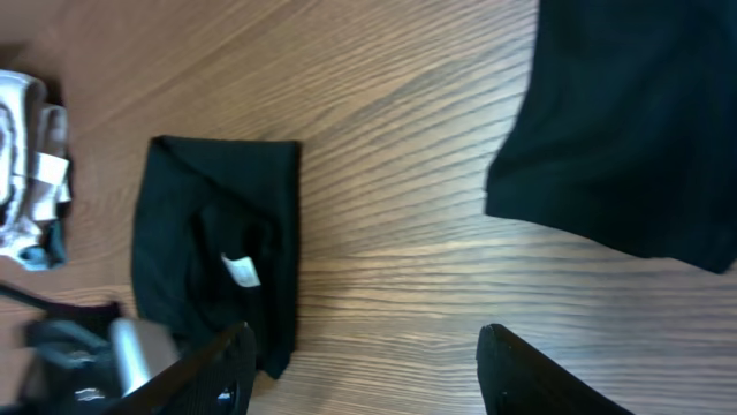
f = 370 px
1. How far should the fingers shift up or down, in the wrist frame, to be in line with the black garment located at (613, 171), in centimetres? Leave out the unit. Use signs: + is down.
-0.3
